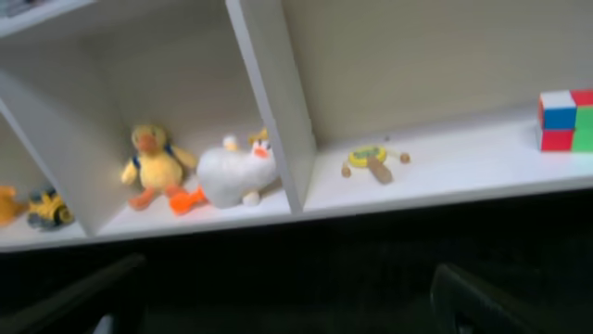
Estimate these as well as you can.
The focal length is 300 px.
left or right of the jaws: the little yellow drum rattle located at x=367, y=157 right
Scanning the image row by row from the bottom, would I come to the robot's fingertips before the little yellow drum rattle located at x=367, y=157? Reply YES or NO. YES
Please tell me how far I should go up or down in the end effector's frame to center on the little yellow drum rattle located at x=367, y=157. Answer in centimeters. 10.2 centimeters down
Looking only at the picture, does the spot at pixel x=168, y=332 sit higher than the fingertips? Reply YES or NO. NO
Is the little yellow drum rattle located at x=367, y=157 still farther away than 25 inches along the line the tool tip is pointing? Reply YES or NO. NO
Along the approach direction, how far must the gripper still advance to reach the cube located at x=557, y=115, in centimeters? 22.2 centimeters
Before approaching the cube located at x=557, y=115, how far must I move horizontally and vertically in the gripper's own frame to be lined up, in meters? 0.258 meters right, 0.021 meters down
